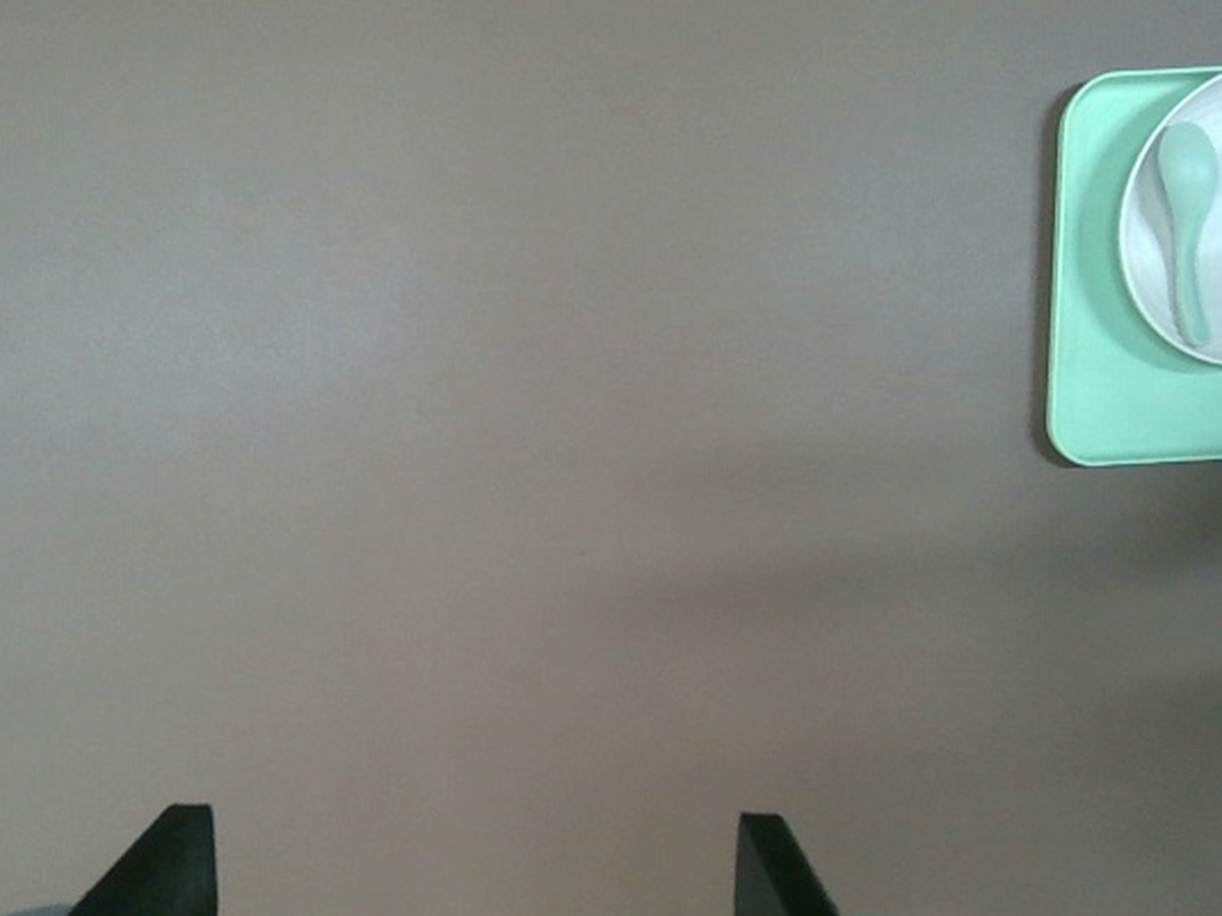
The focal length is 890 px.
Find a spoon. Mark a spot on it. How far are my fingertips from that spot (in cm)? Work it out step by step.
Where the fingertips would meet: pixel (476, 863), depth: about 16.4 cm
Spoon: pixel (1188, 154), depth: about 58.4 cm
Forward = object depth - fingertip depth = 58.4 - 16.4 = 42.0 cm
Right of the fingertips: about 44.7 cm
Down from the fingertips: about -31.1 cm
Total distance = sqrt(forward^2 + right^2 + down^2) = sqrt(42.0^2 + 44.7^2 + (-31.1)^2) = 68.8 cm
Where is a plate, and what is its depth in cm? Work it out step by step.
Location: (1147, 220)
Edge pixels: (1187, 94), (1187, 352)
Span in pixels = 352 - 94 = 258 px
True span: about 16.9 cm
Depth = focal length * true span / span in pixels = 890 * 16.9 / 258 = 58.3 cm
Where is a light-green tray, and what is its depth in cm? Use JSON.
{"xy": [1131, 403], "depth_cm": 63.2}
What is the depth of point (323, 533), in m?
0.639
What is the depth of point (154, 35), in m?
0.584
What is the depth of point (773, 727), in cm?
67.1
